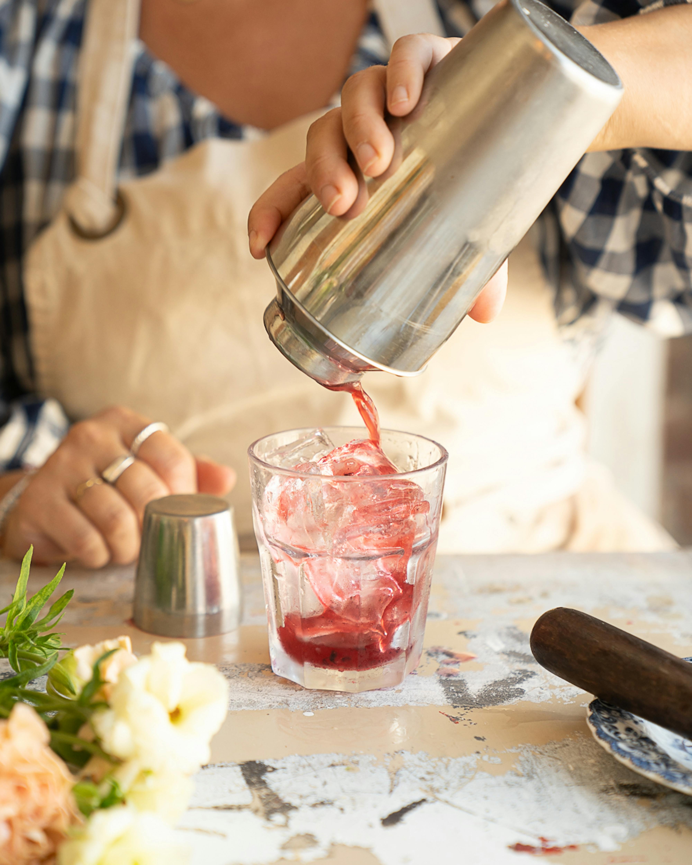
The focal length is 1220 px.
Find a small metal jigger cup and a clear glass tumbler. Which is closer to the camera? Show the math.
Small metal jigger cup: at (188, 567), depth ~ 52.6 cm
Clear glass tumbler: at (344, 556), depth ~ 46.9 cm
Comparison: 46.9 < 52.6
Closer: clear glass tumbler
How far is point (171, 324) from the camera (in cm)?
76.9
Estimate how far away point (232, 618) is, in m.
0.536
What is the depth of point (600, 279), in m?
0.731
